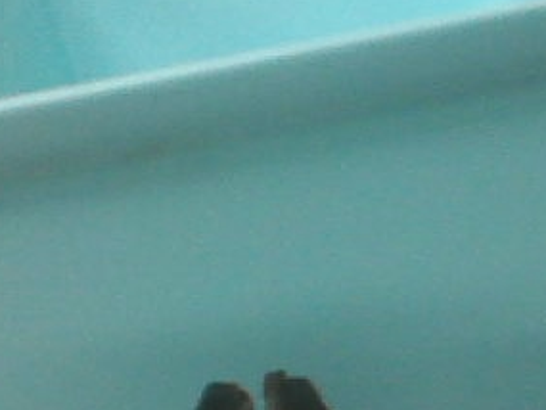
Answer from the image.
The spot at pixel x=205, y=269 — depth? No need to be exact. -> 17 cm
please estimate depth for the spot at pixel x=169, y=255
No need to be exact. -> 17 cm
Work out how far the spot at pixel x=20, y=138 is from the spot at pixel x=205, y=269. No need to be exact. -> 4 cm
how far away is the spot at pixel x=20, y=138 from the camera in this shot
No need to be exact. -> 16 cm
